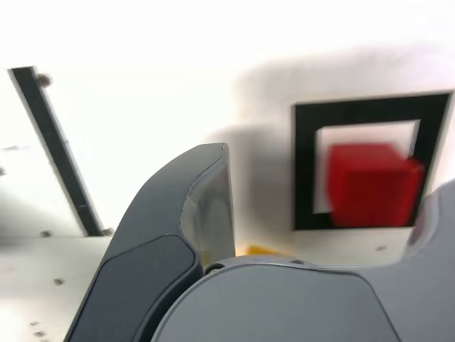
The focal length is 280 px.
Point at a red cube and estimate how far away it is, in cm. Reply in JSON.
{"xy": [373, 184], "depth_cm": 16.3}
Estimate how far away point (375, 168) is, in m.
0.16
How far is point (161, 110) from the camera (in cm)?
19.2
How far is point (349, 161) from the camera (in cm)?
16.9
